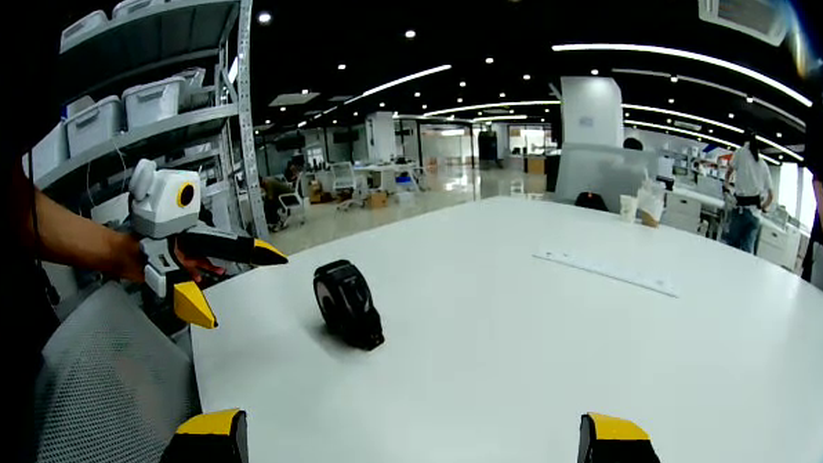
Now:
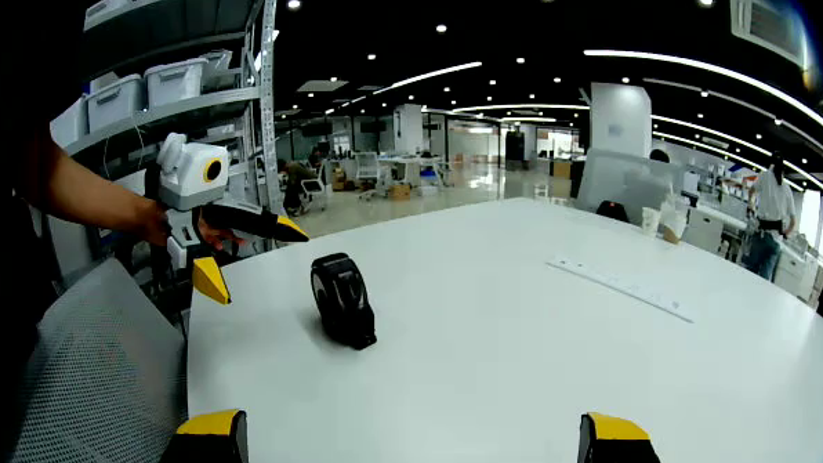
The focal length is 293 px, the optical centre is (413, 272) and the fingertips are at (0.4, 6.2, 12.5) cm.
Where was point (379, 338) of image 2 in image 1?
[386, 338]
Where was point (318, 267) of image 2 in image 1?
[321, 275]
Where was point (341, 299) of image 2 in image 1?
[349, 303]
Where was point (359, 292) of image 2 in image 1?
[365, 295]
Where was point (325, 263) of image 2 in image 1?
[328, 270]
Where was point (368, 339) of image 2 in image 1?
[376, 339]
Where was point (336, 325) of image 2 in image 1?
[344, 329]
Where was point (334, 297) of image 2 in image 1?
[341, 302]
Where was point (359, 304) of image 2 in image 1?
[365, 307]
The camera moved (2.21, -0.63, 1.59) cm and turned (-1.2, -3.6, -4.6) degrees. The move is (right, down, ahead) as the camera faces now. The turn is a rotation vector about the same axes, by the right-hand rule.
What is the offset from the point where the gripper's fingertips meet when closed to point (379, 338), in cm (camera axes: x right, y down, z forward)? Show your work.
Match in image 1: (386, 338)
Lens distortion: small
Corrected for the turn = (386, 338) rotated by (1.2, 3.6, 4.6) degrees = (400, 330)
Shift in x = 400 - 379 = 21 px
Pixels from centre = 400 - 413 = -13 px
Depth = (focal length * move right - pixels from centre * move ahead) / shift = (293 * 2.21 - (-13) * 1.59) / 21 = (647.53 - (-20.67)) / 21 = 668.2 / 21 = 31.8 cm
Right of the camera ≈ -3.8 cm
Down from the camera ≈ 7.3 cm
Offset = (right, down, depth) - fingertips = (-3.8, 7.3, 31.8) - (0.4, 6.2, 12.5) = (-4.2, 1.1, 19.3) cm
If I closed now, would that point be between the fingertips? no
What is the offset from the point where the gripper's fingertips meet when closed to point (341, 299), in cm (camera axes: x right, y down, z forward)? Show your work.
Match in image 1: (349, 303)
Lens distortion: small
Corrected for the turn = (349, 303) rotated by (1.2, 3.6, 4.6) degrees = (366, 292)
Shift in x = 366 - 341 = 25 px
Pixels from centre = 366 - 413 = -47 px
Depth = (focal length * move right - pixels from centre * move ahead) / shift = (293 * 2.21 - (-47) * 1.59) / 25 = (647.53 - (-74.73)) / 25 = 722.26 / 25 = 28.9 cm
Right of the camera ≈ -7.3 cm
Down from the camera ≈ 2.7 cm
Offset = (right, down, depth) - fingertips = (-7.3, 2.7, 28.9) - (0.4, 6.2, 12.5) = (-7.7, -3.5, 16.4) cm
If I closed now, would that point be between the fingertips? no
